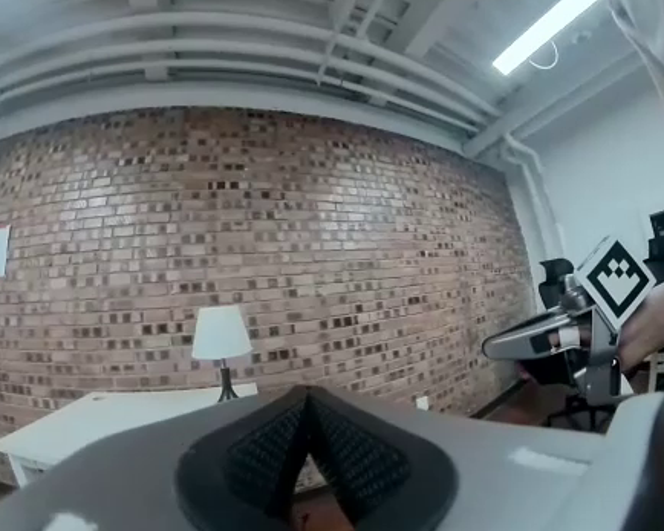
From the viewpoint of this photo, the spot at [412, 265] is 59.9in away.
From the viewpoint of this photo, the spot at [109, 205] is 33.9in away.
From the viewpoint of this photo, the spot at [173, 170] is 40.9in away.
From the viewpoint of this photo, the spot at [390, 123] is 71.1in away.
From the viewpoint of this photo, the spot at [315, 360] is 44.5in away.
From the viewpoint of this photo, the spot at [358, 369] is 47.7in away.
